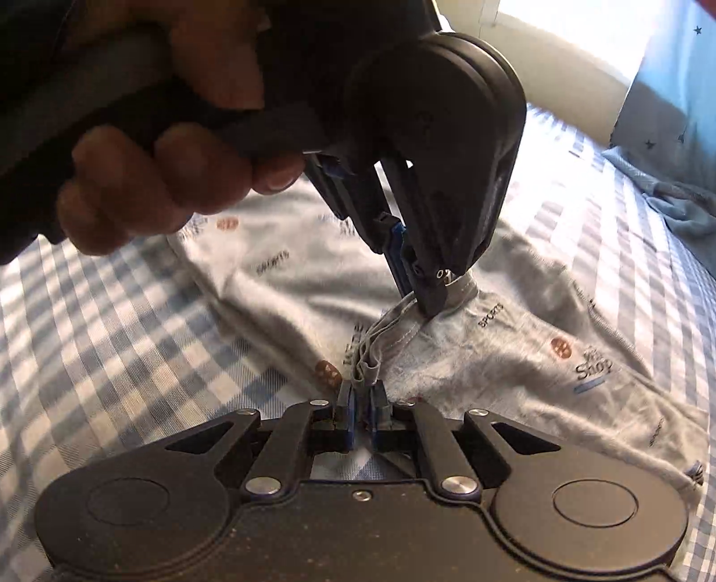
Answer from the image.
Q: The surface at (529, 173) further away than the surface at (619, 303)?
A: yes
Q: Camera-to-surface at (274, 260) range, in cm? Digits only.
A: 23
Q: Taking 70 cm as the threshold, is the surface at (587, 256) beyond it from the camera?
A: no
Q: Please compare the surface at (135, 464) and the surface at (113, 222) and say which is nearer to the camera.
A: surface at (135, 464)
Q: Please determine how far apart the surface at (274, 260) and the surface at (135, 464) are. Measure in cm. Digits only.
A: 19
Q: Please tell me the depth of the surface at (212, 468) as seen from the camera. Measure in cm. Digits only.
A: 6
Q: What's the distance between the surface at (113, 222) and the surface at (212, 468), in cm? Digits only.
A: 7
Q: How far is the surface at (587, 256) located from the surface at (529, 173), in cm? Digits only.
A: 18
